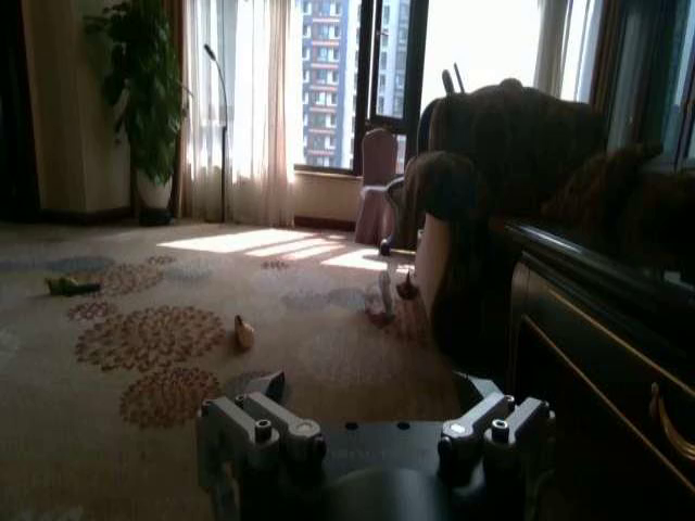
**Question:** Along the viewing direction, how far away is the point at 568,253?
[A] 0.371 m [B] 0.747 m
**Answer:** [B]

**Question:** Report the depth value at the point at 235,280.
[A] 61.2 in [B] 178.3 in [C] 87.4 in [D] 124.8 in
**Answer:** [C]

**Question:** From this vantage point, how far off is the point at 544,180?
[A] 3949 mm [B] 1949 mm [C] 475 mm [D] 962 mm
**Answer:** [B]

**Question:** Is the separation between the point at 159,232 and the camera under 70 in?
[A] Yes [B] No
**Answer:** [B]

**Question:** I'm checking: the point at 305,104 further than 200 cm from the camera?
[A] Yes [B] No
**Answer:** [A]

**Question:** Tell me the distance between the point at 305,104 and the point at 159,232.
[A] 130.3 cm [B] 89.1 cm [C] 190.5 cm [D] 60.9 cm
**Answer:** [C]

